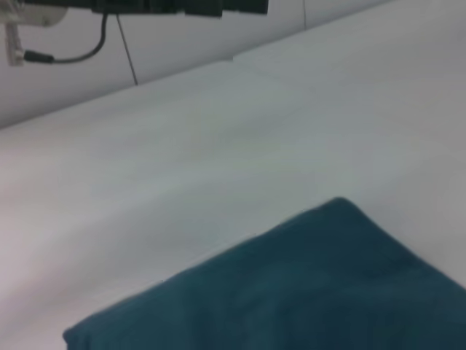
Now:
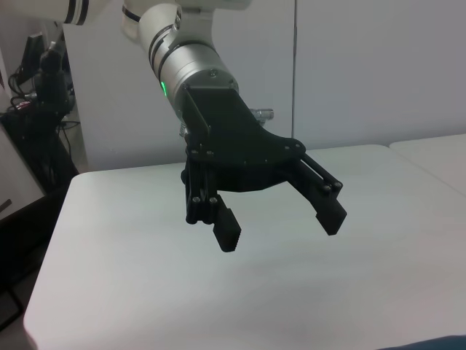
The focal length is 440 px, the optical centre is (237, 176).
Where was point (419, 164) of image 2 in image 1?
[262, 69]
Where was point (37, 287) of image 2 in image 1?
out of view
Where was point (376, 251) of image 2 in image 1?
[231, 159]
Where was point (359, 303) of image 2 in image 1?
[220, 211]
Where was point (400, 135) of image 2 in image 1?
[241, 46]
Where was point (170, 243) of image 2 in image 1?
[10, 212]
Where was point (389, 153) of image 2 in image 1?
[232, 65]
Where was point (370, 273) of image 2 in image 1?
[228, 179]
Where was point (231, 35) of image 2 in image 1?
out of view
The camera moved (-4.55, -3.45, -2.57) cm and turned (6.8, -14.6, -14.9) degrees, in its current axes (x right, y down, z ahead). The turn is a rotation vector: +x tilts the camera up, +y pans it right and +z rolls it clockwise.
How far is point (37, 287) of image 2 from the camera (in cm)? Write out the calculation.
In image 1: out of view, so can't triangulate
Estimated depth ≈ 50.1 cm
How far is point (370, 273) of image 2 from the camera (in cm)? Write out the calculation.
In image 1: (228, 179)
Lens distortion: small
Without the rotation = (228, 179) rotated by (-6.8, 14.6, 14.9) degrees = (334, 244)
Parallax in x = 334 − 370 = -36 px
Pixels from centre = 334 − 237 = 97 px
Depth = (focal length × move right − pixels from centre × move ahead) ÷ parallax = (440 × (-4.55) − 97 × (-2.57)) ÷ (-36) = (-2002 − (-249.29)) ÷ (-36) = -1752.71 ÷ (-36) = 48.7 cm
